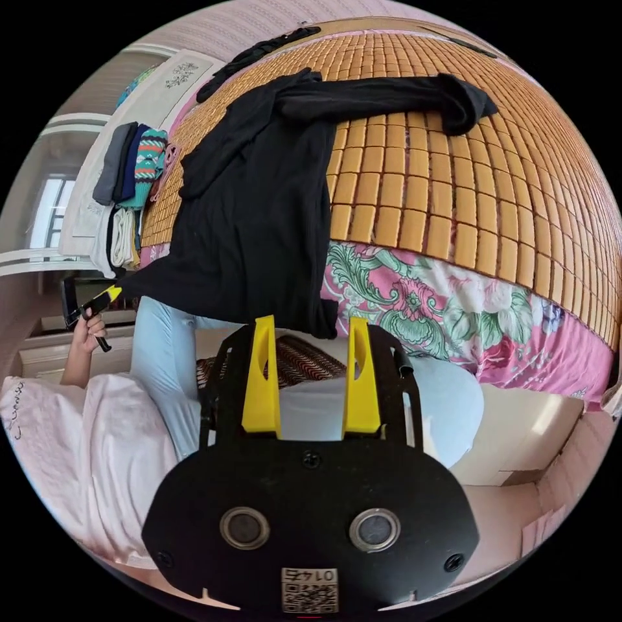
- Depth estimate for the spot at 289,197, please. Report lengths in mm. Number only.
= 161
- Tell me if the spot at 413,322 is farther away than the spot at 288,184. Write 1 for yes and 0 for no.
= 0
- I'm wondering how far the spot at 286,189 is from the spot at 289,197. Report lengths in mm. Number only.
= 13
